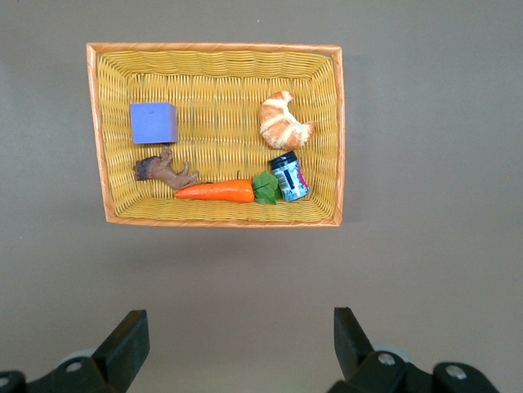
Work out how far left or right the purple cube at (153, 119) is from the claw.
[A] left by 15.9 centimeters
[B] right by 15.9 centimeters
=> A
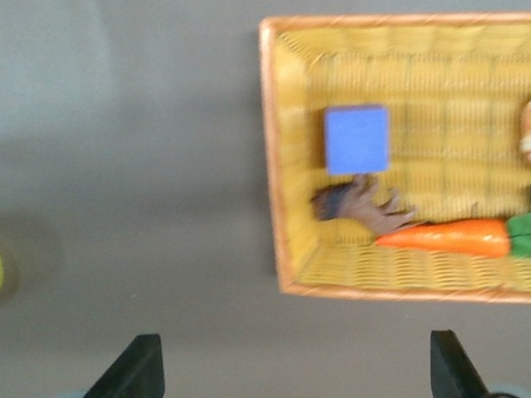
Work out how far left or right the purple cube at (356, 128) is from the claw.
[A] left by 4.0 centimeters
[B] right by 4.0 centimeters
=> B
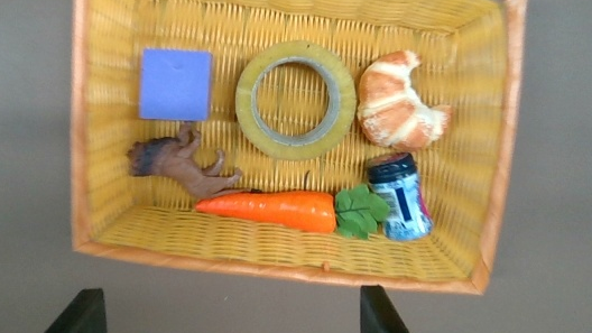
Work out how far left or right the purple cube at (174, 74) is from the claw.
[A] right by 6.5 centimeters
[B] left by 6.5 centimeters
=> B
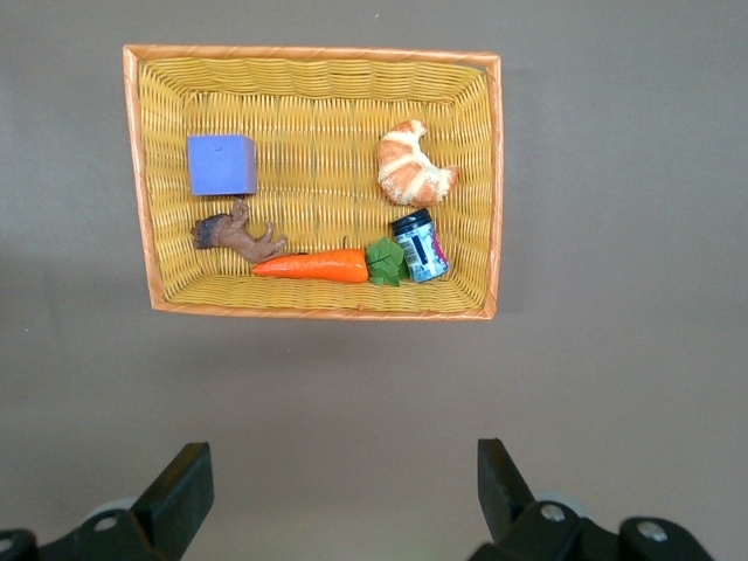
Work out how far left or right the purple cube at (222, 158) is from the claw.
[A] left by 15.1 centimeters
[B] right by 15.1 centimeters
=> A
